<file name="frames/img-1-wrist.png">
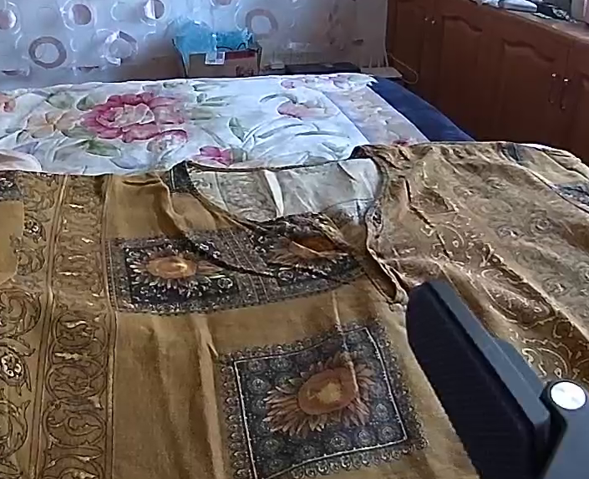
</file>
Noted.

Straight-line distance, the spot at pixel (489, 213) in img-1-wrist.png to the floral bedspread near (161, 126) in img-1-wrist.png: 0.93m.
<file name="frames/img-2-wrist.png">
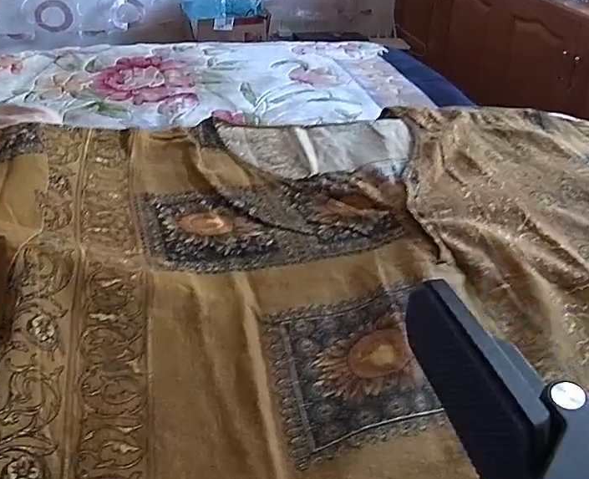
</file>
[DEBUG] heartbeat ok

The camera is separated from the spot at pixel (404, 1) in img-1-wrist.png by 2.07m.
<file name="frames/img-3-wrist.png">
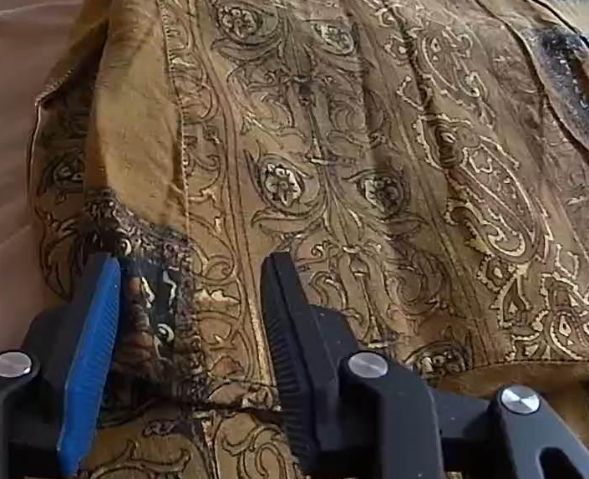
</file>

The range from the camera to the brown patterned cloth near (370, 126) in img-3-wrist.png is 0.20m.
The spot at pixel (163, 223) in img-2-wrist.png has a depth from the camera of 0.33m.
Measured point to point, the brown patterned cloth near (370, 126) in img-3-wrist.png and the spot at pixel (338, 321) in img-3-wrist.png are 0.12m apart.
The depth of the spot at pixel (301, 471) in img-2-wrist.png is 0.21m.
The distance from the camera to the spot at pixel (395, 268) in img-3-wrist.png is 0.17m.
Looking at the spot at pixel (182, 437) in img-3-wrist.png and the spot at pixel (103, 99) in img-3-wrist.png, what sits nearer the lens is the spot at pixel (182, 437) in img-3-wrist.png.
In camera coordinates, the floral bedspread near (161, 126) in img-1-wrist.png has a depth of 1.17m.
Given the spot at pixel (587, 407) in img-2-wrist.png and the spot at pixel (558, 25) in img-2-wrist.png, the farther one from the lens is the spot at pixel (558, 25) in img-2-wrist.png.
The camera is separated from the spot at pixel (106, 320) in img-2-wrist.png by 0.25m.
